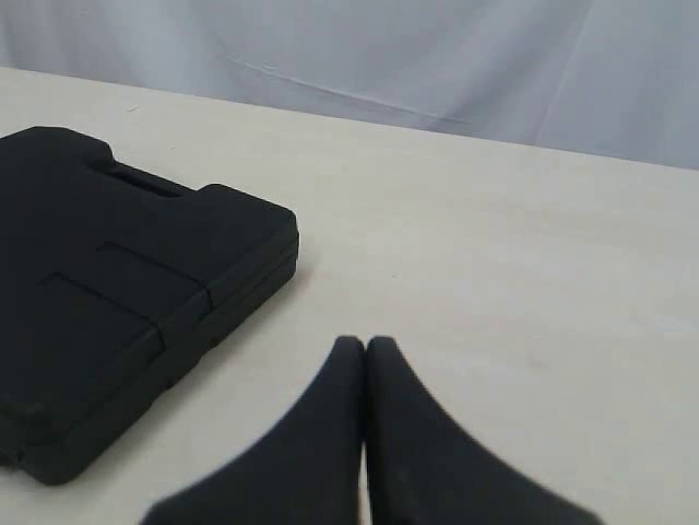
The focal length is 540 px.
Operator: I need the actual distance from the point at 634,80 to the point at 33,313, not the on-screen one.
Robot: About 96.1 centimetres.
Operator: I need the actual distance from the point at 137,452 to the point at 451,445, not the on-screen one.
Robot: About 26.2 centimetres.
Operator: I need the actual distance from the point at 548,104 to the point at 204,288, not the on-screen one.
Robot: About 87.1 centimetres.
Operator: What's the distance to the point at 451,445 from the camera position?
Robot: About 7.4 centimetres.
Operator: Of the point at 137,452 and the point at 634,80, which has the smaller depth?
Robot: The point at 137,452.
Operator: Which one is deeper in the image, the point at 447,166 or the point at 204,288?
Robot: The point at 447,166.
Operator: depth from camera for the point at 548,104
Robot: About 100.5 centimetres.
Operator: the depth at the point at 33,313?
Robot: About 28.9 centimetres.
